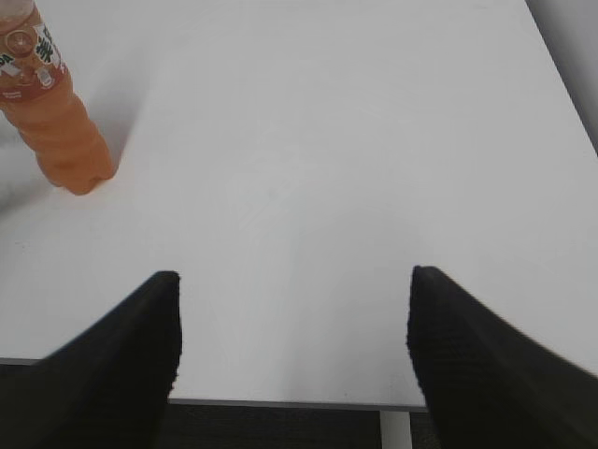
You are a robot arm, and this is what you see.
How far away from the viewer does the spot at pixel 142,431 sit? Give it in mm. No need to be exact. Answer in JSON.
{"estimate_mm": 94}
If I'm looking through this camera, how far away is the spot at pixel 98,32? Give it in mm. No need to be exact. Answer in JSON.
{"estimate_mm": 594}
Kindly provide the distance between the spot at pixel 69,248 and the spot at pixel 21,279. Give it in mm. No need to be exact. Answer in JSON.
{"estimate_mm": 44}
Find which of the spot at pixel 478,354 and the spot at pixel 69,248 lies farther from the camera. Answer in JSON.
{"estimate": "spot at pixel 69,248"}
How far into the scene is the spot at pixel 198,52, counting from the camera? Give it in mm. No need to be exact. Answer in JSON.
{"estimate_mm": 566}
